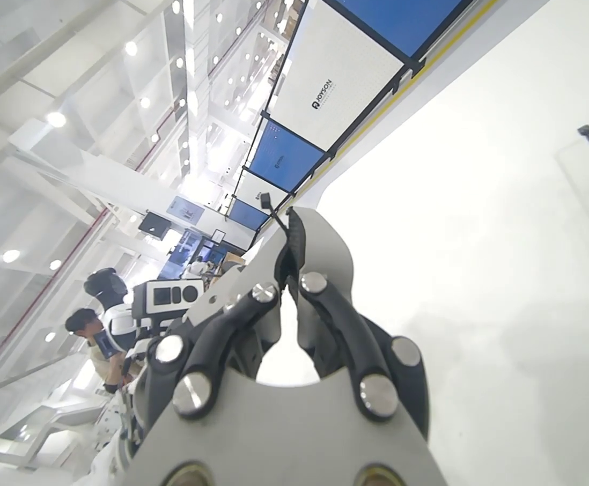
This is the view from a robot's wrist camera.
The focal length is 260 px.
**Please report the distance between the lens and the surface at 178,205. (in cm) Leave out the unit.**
460.0

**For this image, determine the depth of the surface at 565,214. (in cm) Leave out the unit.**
16.4

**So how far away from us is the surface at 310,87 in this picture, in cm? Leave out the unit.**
236.2

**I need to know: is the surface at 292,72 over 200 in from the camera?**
Nope.

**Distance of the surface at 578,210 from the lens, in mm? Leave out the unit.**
159

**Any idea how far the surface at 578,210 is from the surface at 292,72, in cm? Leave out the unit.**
273.4

